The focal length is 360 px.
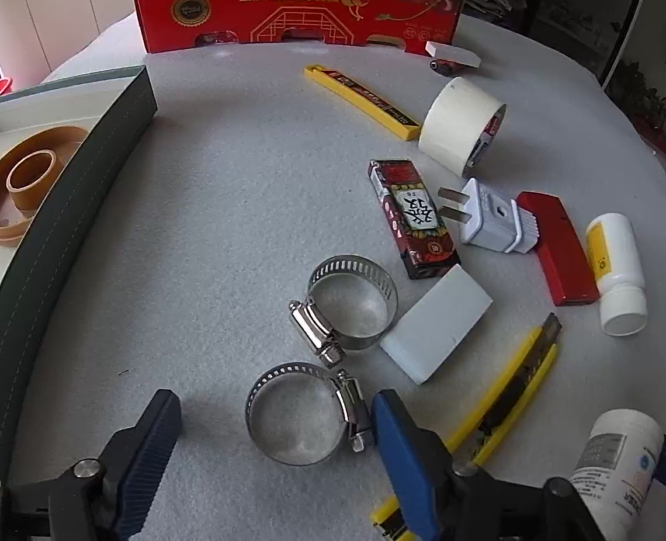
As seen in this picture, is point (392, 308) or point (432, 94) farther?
point (432, 94)

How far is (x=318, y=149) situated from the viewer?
0.191m

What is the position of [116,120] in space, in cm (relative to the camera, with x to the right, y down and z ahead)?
(-10.8, -8.2, 15.0)

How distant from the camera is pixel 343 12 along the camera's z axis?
0.258 m

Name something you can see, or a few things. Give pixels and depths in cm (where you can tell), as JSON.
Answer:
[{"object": "green-walled tray", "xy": [73, 211], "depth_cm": 12.8}, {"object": "red cardboard box", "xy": [301, 4], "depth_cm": 24.6}, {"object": "brown tape ring", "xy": [21, 188]}]

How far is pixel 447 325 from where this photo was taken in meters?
0.131

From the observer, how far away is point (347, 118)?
0.213 metres

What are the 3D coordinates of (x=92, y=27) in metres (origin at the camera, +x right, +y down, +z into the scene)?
(-0.776, -0.895, 0.827)

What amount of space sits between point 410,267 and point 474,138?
76 mm

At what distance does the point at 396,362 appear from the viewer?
12.9 cm

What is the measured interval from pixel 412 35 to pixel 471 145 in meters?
0.199

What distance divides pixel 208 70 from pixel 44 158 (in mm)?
145

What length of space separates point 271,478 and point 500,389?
91 mm

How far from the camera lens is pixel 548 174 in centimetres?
22.2

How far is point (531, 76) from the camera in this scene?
341 millimetres

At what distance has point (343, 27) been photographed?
10.70 inches

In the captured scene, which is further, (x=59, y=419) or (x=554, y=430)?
(x=554, y=430)

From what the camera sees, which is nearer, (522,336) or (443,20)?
(522,336)
